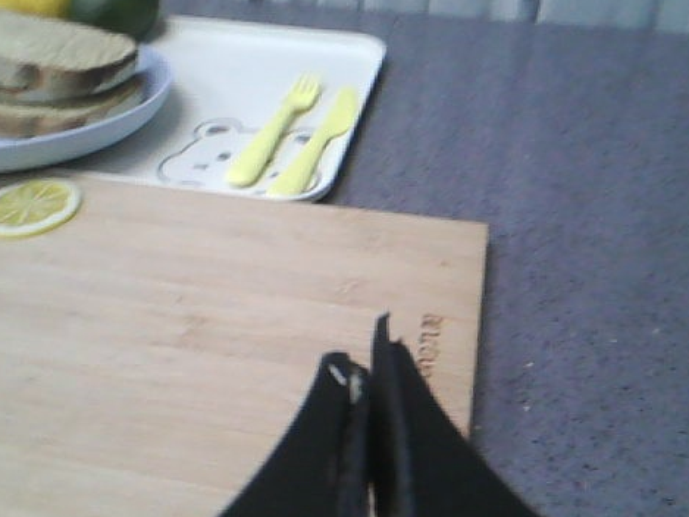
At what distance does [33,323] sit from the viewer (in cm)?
37.4

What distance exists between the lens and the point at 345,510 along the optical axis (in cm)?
7.3

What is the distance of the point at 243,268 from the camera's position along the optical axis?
1.333ft

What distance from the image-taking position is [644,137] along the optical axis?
0.55 meters

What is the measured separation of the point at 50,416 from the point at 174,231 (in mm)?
137

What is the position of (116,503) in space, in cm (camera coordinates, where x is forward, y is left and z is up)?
(29.8, 9.0, -9.6)

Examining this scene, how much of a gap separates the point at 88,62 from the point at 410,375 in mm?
466

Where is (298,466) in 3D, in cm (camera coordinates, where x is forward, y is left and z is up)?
(8.2, 0.5, -2.3)

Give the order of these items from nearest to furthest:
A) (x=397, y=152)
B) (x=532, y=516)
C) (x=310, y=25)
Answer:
(x=532, y=516)
(x=397, y=152)
(x=310, y=25)

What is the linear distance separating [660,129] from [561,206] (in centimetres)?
14.4

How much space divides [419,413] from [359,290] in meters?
0.30

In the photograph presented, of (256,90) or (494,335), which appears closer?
(494,335)

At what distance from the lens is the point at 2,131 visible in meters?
0.50

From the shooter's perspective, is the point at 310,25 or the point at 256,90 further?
the point at 310,25

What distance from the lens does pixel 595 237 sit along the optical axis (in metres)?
0.45

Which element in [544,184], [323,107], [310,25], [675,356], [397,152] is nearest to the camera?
[675,356]

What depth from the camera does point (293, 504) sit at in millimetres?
74

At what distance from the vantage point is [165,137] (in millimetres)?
545

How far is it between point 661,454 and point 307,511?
304mm

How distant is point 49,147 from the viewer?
457 mm

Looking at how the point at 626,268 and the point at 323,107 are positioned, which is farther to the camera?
the point at 323,107

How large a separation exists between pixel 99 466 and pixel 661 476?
240 mm

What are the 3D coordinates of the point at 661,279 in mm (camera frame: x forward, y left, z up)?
(423, -185, -12)
